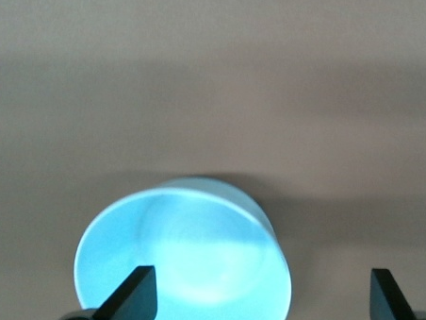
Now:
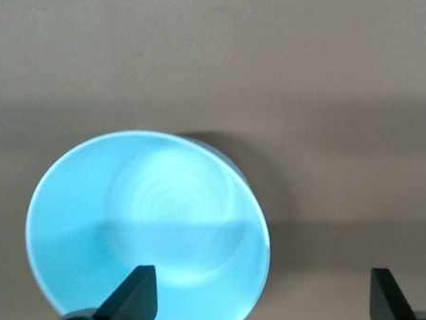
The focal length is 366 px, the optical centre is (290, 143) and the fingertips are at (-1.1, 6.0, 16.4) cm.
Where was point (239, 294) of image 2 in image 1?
[269, 309]
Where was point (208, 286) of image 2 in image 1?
[239, 303]
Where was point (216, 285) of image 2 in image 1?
[246, 302]
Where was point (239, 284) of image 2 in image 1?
[267, 304]
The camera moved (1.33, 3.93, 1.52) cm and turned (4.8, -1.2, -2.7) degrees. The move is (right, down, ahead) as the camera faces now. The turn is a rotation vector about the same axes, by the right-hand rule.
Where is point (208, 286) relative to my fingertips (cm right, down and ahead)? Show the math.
Same point in image 1: (239, 303)
Lens distortion: small
Without the rotation = (239, 303) rotated by (-4.8, 1.2, 2.7) degrees = (236, 338)
Disparity in y = 338 − 286 = 52 px
Pixels from centre = 338 − 143 = 195 px
Depth = (focal length × move down − pixels from centre × move ahead) ÷ disparity = (366 × 3.93 − 195 × 1.52) ÷ 52 = (1438.38 − 296.4) ÷ 52 = 1141.98 ÷ 52 = 22.0 cm
Right of the camera = (x − centre x) × depth ÷ focal length = (208 − 290) × 22.0 ÷ 366 = -4.9 cm
Down from the camera = (y − centre y) × depth ÷ focal length = (286 − 143) × 22.0 ÷ 366 = 8.6 cm
From the fingertips = (right, down, depth) − fingertips = (-4.9, 8.6, 22.0) − (-1.1, 6.0, 16.4) = (-3.8, 2.6, 5.6) cm
Between the fingers? no
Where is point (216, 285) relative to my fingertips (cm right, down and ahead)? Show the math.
Same point in image 1: (246, 302)
Lens distortion: small
Without the rotation = (246, 302) rotated by (-4.8, 1.2, 2.7) degrees = (244, 337)
Disparity in y = 337 − 285 = 52 px
Pixels from centre = 337 − 143 = 194 px
Depth = (focal length × move down − pixels from centre × move ahead) ÷ disparity = (366 × 3.93 − 194 × 1.52) ÷ 52 = (1438.38 − 294.88) ÷ 52 = 1143.5 ÷ 52 = 22.0 cm
Right of the camera = (x − centre x) × depth ÷ focal length = (216 − 290) × 22.0 ÷ 366 = -4.4 cm
Down from the camera = (y − centre y) × depth ÷ focal length = (285 − 143) × 22.0 ÷ 366 = 8.5 cm
From the fingertips = (right, down, depth) − fingertips = (-4.4, 8.5, 22.0) − (-1.1, 6.0, 16.4) = (-3.3, 2.5, 5.6) cm
Between the fingers? no
